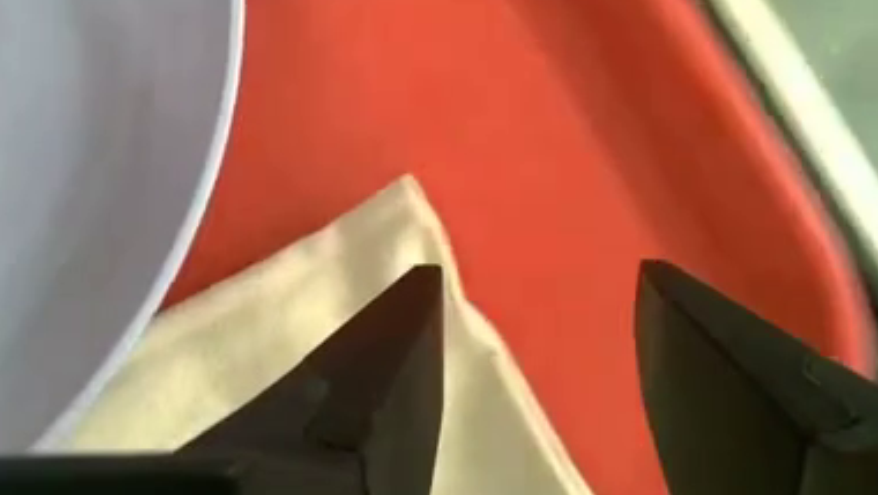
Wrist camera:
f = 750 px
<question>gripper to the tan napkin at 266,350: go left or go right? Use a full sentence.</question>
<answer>The tan napkin at 266,350 lies to the gripper's left.</answer>
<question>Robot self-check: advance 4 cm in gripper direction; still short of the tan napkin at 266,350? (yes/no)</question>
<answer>Yes</answer>
